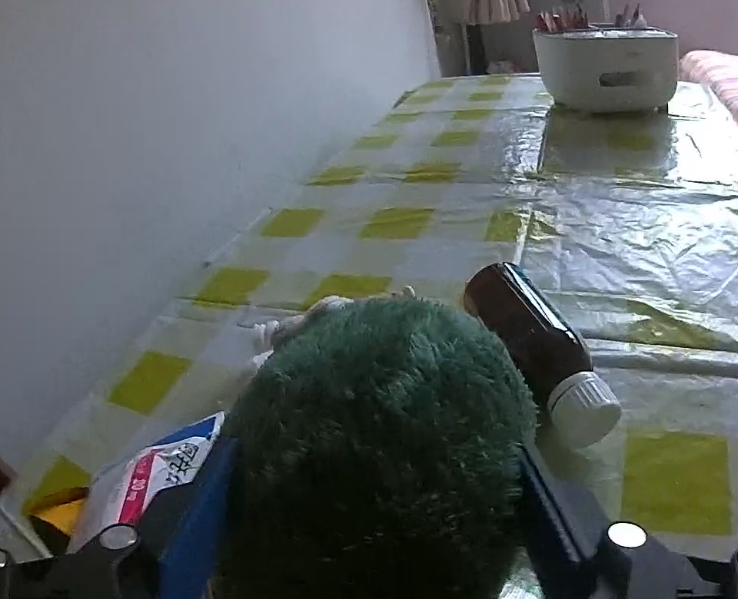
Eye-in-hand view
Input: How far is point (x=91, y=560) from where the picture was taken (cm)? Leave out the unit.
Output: 6.1
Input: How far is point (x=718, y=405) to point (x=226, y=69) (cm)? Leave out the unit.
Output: 76.0
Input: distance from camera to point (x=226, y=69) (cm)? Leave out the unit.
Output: 67.2
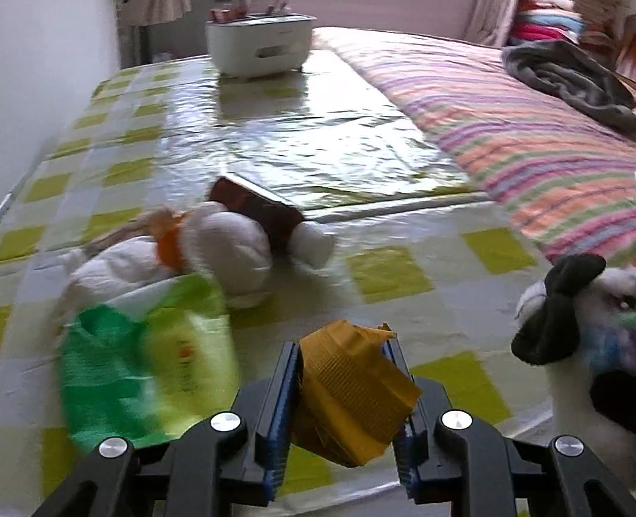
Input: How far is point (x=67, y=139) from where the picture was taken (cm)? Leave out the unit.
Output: 47.0
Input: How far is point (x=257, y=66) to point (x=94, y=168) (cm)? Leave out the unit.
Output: 38.0
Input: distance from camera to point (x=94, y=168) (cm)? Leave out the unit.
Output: 39.8
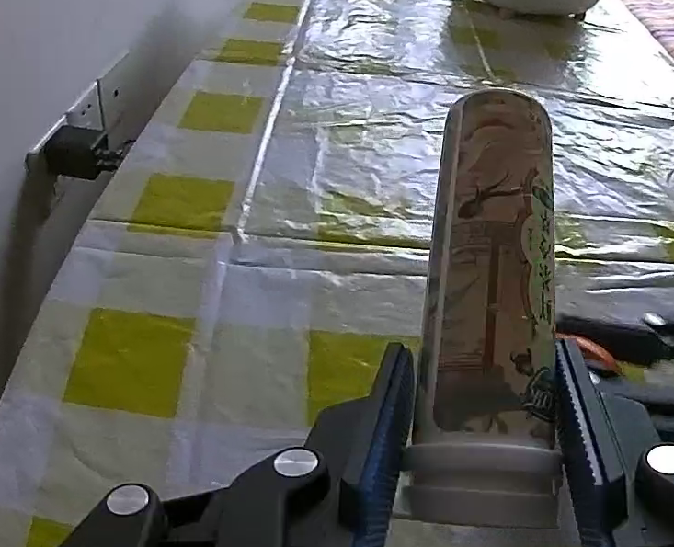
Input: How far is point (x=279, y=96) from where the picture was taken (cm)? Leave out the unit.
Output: 43.4
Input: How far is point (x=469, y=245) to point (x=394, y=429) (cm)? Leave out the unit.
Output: 4.2
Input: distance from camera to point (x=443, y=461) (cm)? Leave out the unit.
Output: 9.7
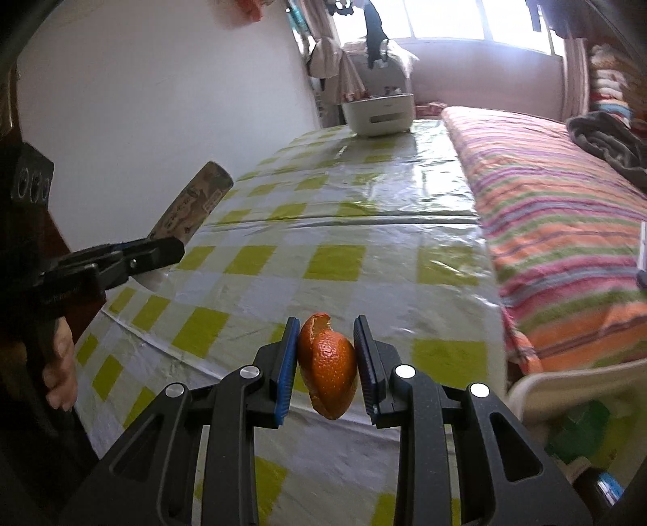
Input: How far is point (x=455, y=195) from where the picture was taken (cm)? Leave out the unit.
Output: 31.0
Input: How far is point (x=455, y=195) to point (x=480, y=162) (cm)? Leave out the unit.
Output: 21.4
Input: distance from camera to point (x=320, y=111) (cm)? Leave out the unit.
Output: 146.4
